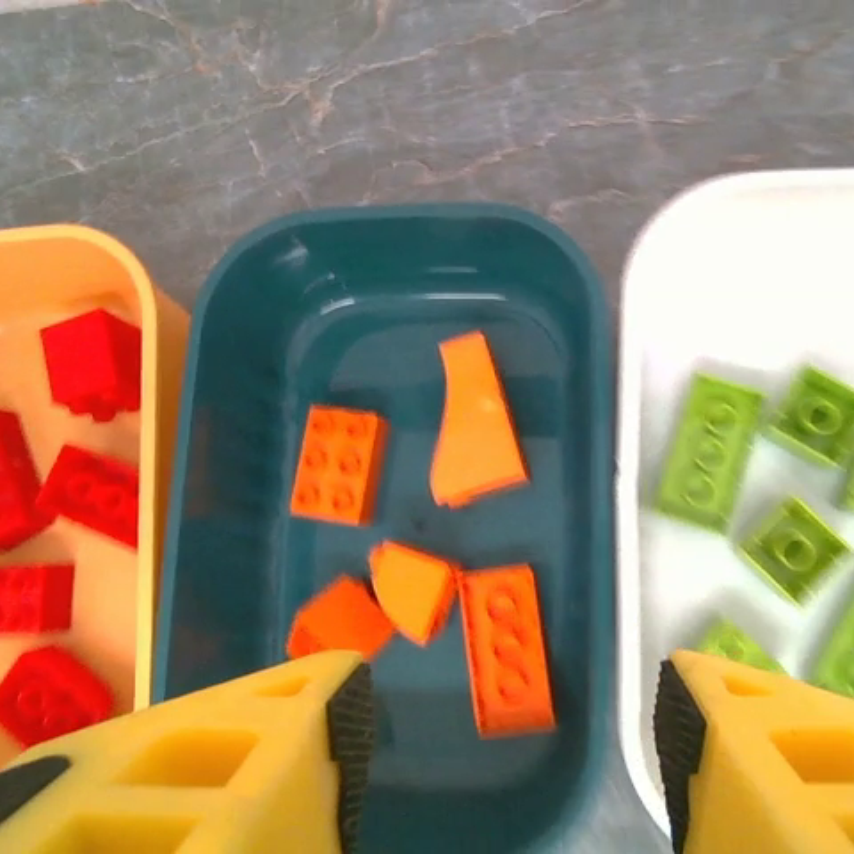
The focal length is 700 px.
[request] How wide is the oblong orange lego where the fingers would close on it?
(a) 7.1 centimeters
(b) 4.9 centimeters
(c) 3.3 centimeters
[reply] c
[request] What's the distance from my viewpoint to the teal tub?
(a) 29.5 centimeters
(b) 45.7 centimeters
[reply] a
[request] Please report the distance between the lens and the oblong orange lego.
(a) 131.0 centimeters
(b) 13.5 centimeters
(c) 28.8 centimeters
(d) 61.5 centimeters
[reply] c
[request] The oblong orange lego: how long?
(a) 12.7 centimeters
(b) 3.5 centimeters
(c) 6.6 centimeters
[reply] c
